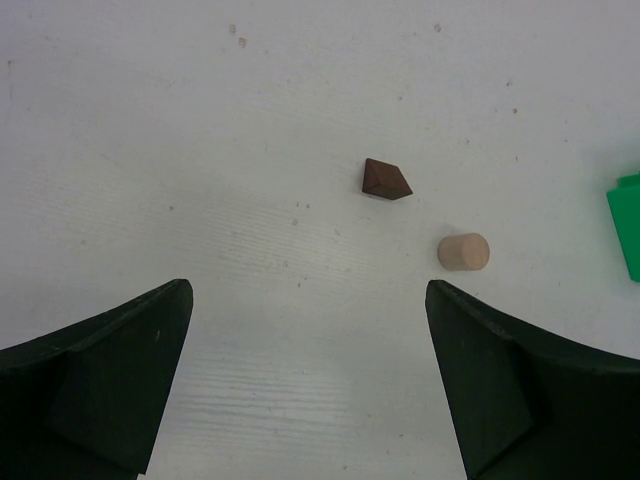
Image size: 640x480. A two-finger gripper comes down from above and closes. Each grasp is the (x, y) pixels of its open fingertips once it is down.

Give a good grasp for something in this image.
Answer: [[453, 223], [459, 283]]

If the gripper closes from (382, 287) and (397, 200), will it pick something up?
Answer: No

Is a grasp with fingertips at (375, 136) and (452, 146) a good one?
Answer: No

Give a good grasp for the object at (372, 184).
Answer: [[380, 209], [387, 154]]

